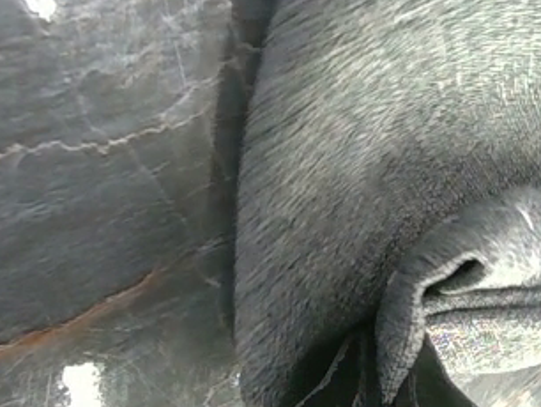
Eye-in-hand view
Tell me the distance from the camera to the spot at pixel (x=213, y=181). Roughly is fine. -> about 11 cm
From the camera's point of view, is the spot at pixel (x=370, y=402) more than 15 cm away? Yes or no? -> no
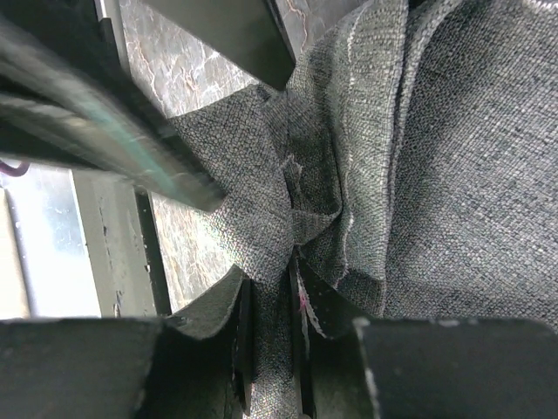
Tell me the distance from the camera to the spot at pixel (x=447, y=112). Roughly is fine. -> about 10 cm
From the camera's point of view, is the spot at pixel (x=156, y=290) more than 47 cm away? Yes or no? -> no
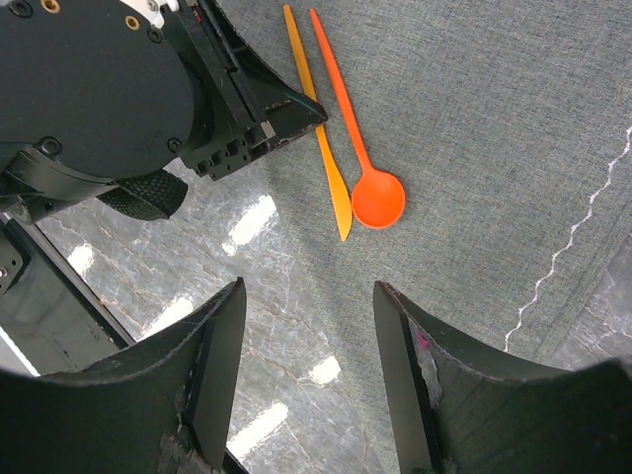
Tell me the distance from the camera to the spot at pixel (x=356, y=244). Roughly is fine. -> about 32 cm
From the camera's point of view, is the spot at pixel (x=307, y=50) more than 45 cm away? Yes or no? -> no
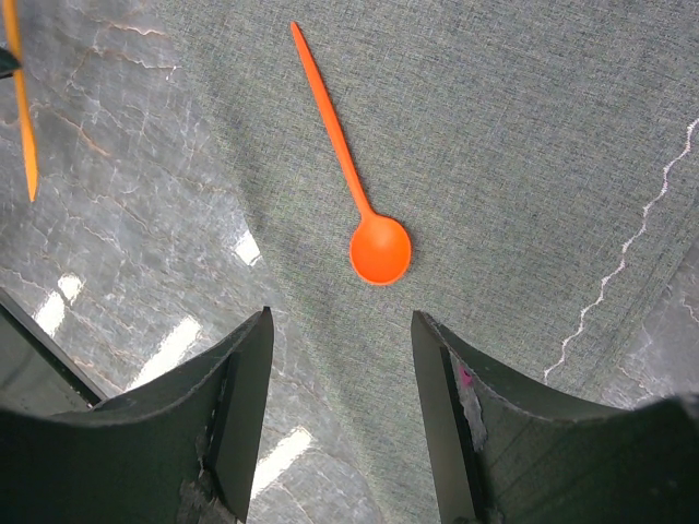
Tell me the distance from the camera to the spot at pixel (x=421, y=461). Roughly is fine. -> about 32 cm
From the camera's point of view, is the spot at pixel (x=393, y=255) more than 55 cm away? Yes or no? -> no
